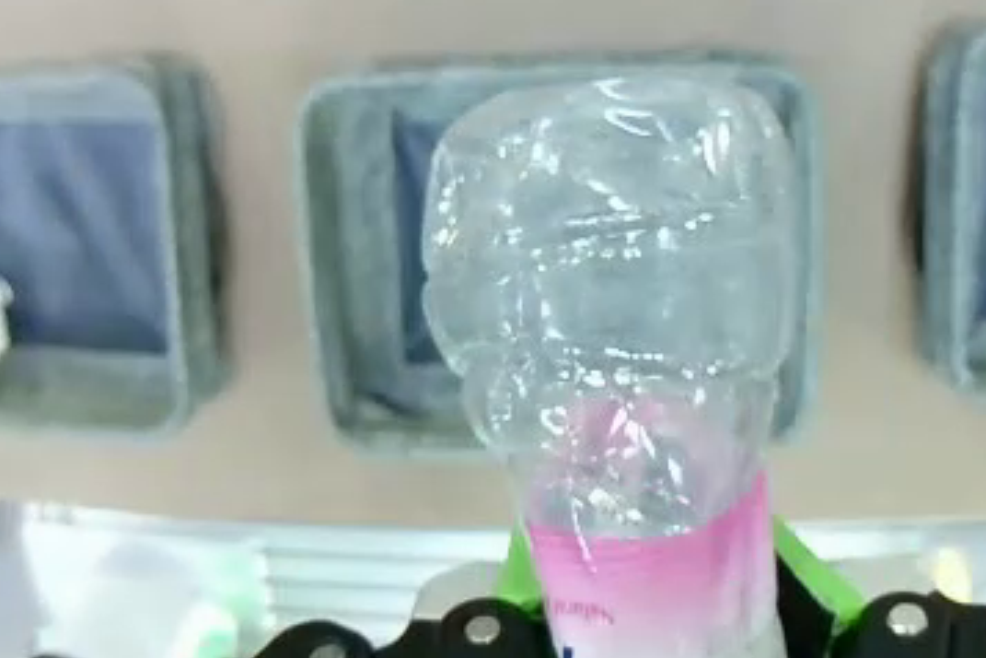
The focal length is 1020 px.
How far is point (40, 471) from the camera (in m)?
0.67
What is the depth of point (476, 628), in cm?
10.7
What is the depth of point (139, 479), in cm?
66.7
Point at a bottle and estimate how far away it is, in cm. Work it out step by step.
Pixel: (609, 233)
Edge pixels: (470, 418), (769, 418)
Apparent size = 769 - 470 = 299 px
Real size ≈ 3.4 cm
Depth = focal length · real size / apparent size = 1020 · 3.4 / 299 = 11.6 cm
